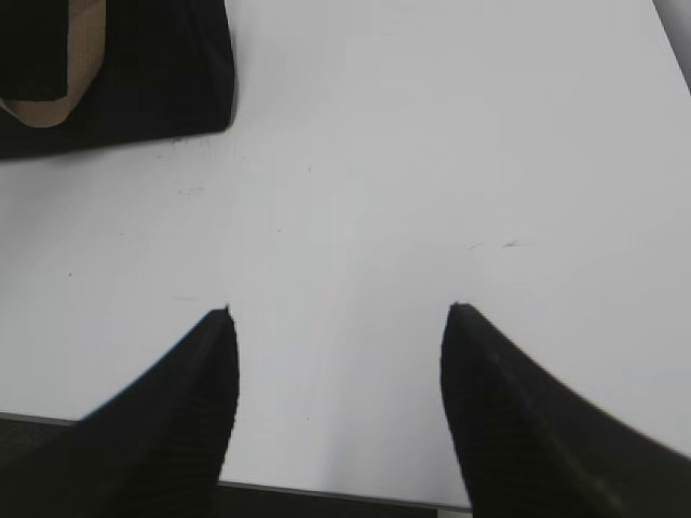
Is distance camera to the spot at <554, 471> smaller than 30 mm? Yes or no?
No.
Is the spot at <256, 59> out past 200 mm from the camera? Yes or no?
Yes.
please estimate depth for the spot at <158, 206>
410 mm.
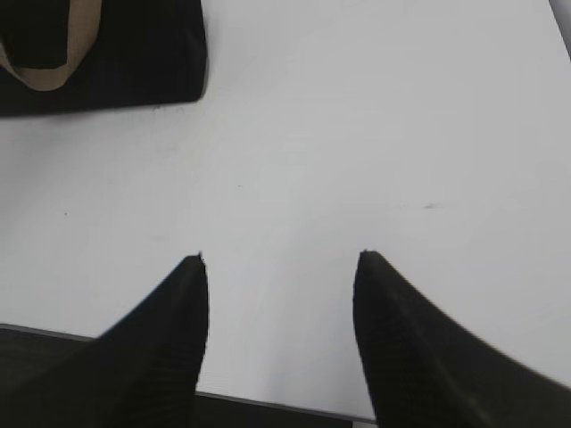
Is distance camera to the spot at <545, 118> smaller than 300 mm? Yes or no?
No.
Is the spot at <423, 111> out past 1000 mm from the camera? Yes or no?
No.
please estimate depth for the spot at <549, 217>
382 mm.
